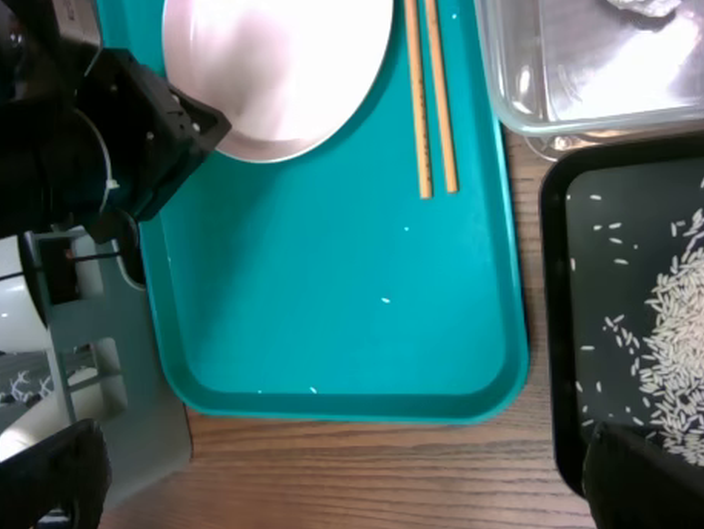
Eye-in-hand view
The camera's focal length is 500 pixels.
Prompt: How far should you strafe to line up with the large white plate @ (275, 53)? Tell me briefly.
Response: Maybe 51 millimeters to the left.

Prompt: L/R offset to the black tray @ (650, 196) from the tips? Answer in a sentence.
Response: That's 162 millimeters to the right.

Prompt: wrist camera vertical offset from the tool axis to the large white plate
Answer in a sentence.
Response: Move 62 millimeters up.

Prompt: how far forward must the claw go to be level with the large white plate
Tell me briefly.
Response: 312 millimeters ahead.

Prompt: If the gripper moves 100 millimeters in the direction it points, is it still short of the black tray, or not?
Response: yes

